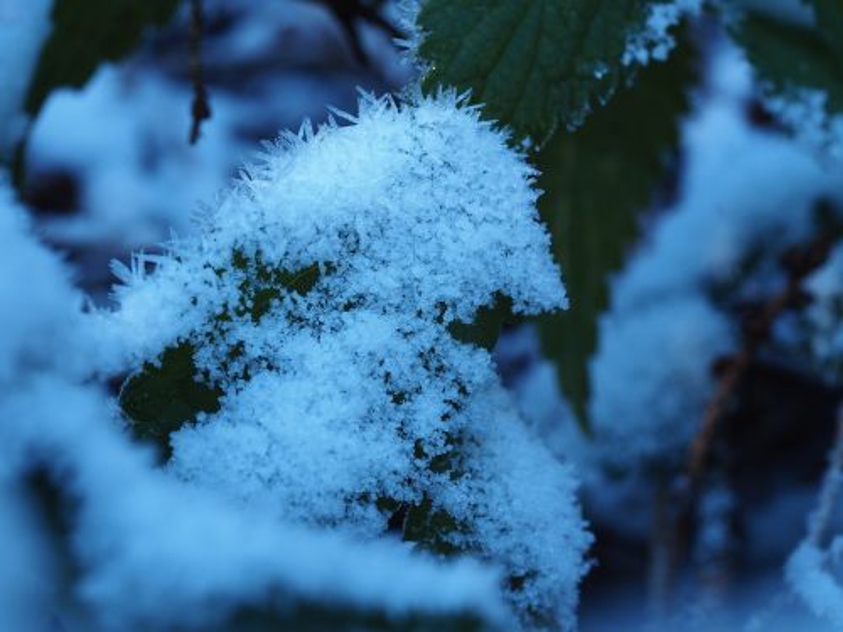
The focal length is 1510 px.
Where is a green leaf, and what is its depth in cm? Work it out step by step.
Pixel: (606, 204)
Opposite edges: (569, 400), (680, 42)
Apparent size = sqrt((680 - 569)**2 + (400 - 42)**2) = 375 px
Physical size ~ 5.5 cm
Depth = focal length * physical size / apparent size = 1510 * 5.5 / 375 = 22.1 cm
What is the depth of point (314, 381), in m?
0.15
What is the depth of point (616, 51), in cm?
17.2
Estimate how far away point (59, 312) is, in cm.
14.0
